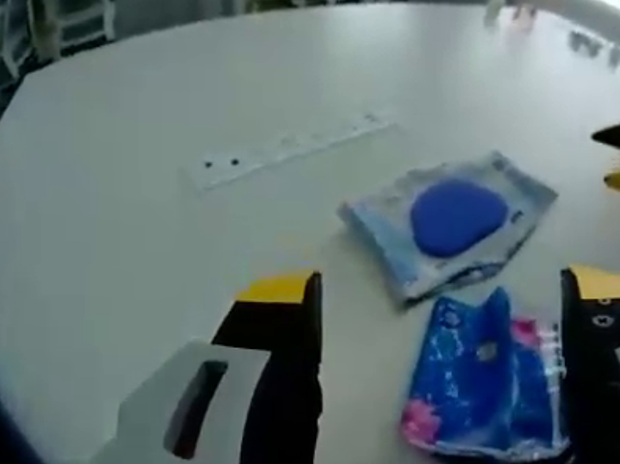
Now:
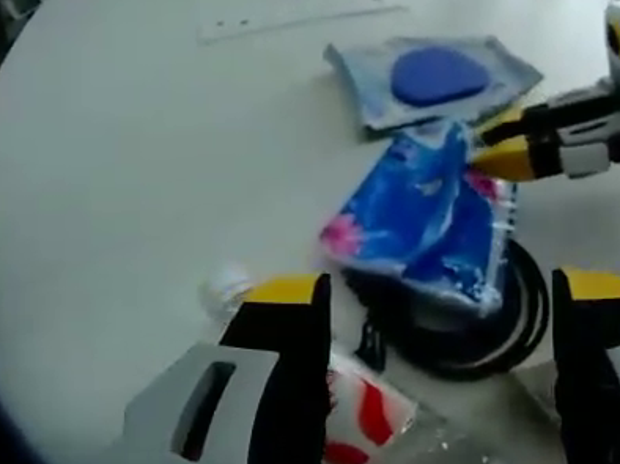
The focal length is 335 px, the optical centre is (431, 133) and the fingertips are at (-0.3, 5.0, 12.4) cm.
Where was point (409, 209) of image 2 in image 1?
[471, 379]
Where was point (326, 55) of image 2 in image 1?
[340, 214]
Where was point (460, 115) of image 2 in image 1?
[488, 259]
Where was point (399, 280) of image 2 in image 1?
[487, 454]
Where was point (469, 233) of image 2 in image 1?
[530, 388]
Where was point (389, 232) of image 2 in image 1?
[461, 407]
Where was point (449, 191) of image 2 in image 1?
[510, 363]
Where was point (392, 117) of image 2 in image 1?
[427, 279]
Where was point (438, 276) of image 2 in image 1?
[515, 439]
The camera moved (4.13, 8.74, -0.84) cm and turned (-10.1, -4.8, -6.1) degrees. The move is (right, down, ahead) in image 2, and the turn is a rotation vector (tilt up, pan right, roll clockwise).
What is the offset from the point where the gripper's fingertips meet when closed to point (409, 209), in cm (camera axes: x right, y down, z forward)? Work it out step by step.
Same point in image 1: (471, 379)
Lens distortion: too large to triangulate
Estimated depth ~ 21.8 cm
Right of the camera ~ -1.4 cm
Down from the camera ~ 5.1 cm
Offset = (right, down, depth) - fingertips = (-1.4, 5.1, 21.8) - (-0.3, 5.0, 12.4) = (-1.1, 0.1, 9.4) cm
Between the fingers? no
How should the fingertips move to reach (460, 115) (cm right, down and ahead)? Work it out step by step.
Same point in image 1: (488, 259)
Lens distortion: too large to triangulate
Estimated depth ~ 31.4 cm
Right of the camera = (x - centre x) * depth / focal length = (460 - 431) * 31.4 / 335 = 2.7 cm
Down from the camera = (y - centre y) * depth / focal length = (115 - 133) * 31.4 / 335 = -1.7 cm
Offset = (right, down, depth) - fingertips = (2.7, -1.7, 31.4) - (-0.3, 5.0, 12.4) = (3.0, -6.7, 19.0) cm
Between the fingers? no
